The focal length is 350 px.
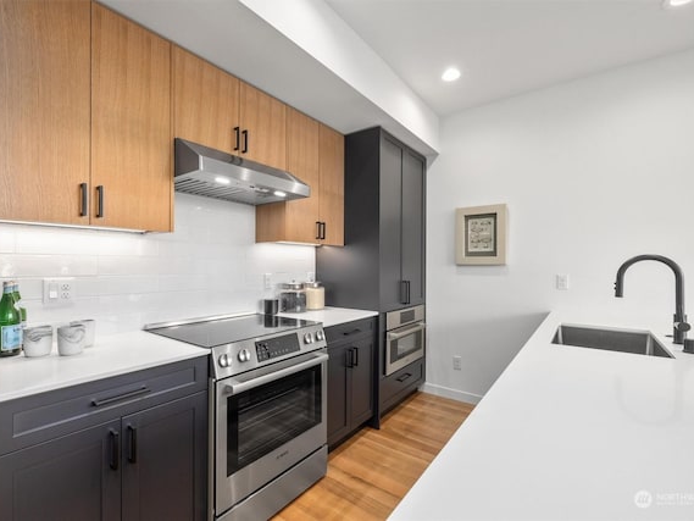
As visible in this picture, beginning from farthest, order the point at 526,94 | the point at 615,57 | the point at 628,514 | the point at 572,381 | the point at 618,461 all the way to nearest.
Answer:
the point at 526,94, the point at 615,57, the point at 572,381, the point at 618,461, the point at 628,514

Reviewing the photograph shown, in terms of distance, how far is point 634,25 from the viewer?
2137 millimetres

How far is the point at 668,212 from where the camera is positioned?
243 centimetres

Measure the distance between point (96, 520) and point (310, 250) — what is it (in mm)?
2168

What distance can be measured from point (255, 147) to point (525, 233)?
7.40ft

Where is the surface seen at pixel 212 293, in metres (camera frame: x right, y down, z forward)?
(-0.89, 0.22, 2.24)

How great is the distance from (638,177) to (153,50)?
315 cm

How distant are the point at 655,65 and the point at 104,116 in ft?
11.2

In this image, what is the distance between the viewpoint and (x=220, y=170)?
67.0 inches

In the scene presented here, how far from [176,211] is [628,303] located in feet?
10.3

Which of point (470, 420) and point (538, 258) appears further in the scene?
point (538, 258)

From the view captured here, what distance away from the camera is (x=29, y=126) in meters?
1.25

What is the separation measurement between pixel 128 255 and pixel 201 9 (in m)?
1.24

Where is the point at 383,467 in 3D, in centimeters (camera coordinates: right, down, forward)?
(23, 131, 221)

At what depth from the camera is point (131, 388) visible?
1.26m

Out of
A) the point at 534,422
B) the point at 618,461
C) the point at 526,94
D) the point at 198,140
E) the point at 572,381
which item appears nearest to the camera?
the point at 618,461

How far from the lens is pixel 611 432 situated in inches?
29.8

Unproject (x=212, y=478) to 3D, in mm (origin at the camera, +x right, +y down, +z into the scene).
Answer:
(-590, 955, 1496)

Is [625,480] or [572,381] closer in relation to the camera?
[625,480]

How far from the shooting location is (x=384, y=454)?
2.36 m

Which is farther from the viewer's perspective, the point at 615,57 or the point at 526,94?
the point at 526,94

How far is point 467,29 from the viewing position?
213 centimetres

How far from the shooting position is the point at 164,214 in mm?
1679
